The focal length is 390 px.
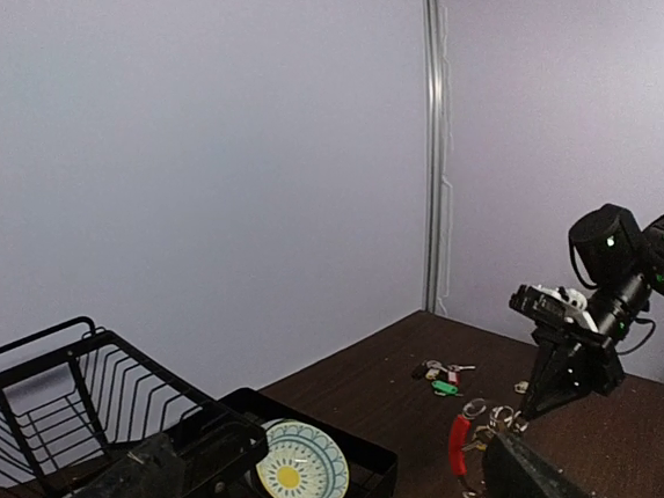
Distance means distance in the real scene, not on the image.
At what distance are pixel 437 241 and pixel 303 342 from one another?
0.475 meters

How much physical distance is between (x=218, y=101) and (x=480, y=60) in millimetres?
642

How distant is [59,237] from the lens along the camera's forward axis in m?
0.430

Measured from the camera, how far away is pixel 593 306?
0.332 metres

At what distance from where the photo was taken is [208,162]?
57.0 cm

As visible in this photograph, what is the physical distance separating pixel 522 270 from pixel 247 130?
0.698 meters

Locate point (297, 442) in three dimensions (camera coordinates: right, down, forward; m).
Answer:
(-0.044, 0.248, 0.456)

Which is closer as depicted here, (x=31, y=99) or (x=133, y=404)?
(x=31, y=99)

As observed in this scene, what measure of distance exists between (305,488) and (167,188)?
1.490ft

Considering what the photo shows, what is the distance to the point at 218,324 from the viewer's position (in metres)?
0.627

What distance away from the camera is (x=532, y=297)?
1.015 ft

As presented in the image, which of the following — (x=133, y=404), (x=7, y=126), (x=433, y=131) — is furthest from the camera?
(x=433, y=131)

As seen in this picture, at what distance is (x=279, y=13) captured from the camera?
1.960 feet

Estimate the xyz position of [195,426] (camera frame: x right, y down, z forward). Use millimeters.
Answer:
(-200, 259, 506)

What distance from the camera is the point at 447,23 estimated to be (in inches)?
33.95

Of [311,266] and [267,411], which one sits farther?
[311,266]

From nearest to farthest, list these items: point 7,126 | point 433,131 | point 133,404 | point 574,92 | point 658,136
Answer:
point 7,126
point 133,404
point 658,136
point 574,92
point 433,131

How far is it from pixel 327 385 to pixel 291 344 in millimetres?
107

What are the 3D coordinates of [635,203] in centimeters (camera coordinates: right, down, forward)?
(62.8, -9.9, 63.6)

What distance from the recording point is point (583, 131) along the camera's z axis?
0.691 metres

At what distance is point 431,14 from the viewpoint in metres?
0.871

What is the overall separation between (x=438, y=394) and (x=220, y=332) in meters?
0.405

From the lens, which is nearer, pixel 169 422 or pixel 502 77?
pixel 169 422
